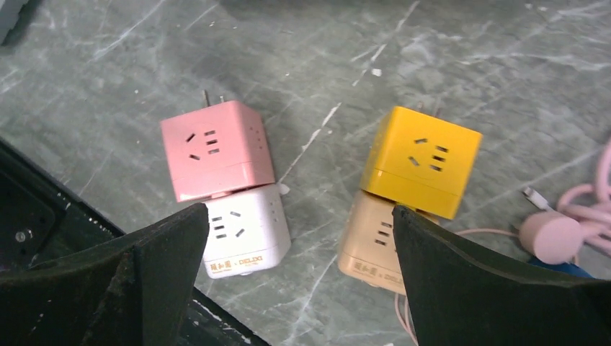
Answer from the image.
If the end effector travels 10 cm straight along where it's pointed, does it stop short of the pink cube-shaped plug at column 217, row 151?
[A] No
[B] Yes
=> [A]
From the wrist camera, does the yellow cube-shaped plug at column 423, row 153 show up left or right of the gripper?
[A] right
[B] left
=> [A]
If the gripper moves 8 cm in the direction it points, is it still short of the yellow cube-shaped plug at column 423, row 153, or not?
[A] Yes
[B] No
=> [B]
